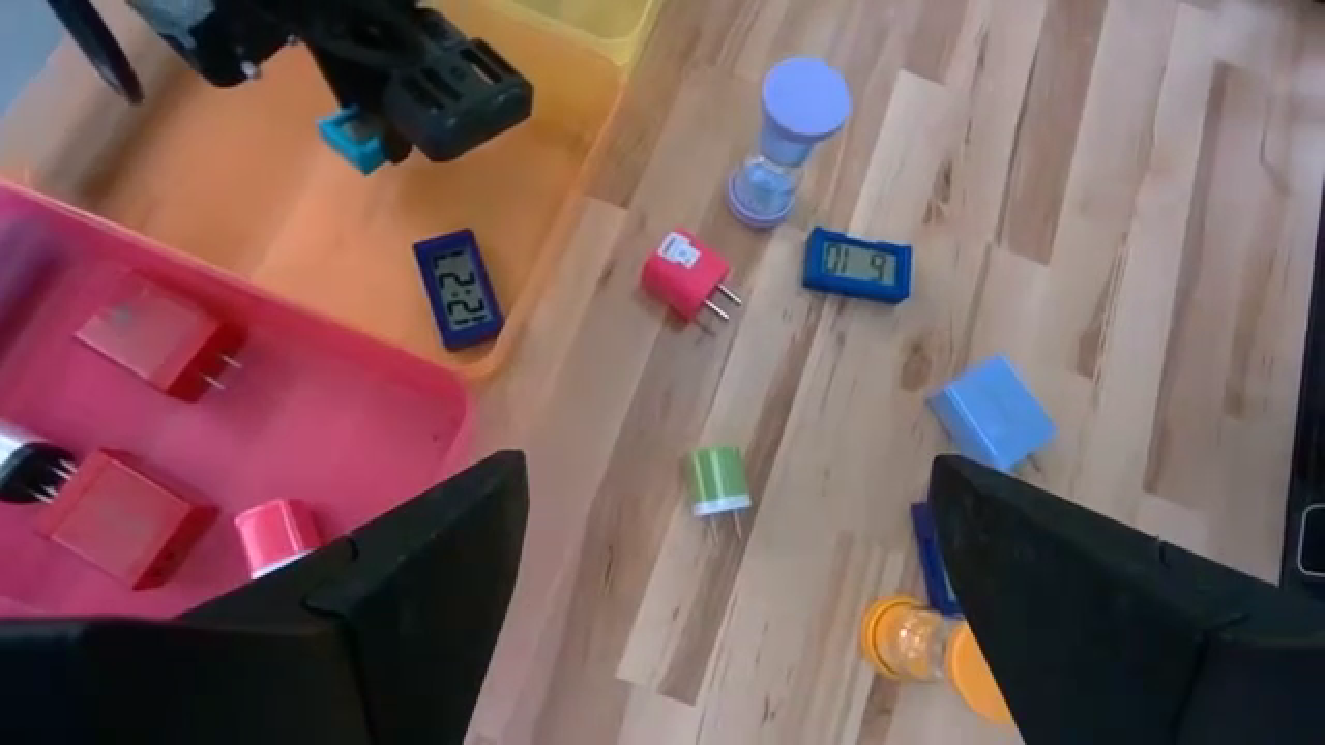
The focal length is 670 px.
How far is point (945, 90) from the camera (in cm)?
45.5
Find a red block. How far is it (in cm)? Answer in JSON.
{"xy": [116, 518], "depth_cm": 31.0}
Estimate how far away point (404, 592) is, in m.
0.07
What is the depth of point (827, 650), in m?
0.36
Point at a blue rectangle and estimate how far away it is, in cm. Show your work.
Position in the image: (435, 249)
Endpoints: (442, 237), (477, 341)
Apparent span = sqrt((477 - 442)^2 + (341 - 237)^2) = 110 px
True span: about 6.3 cm
Distance = focal length * true span / apparent span = 670 * 6.3 / 110 = 38.4 cm
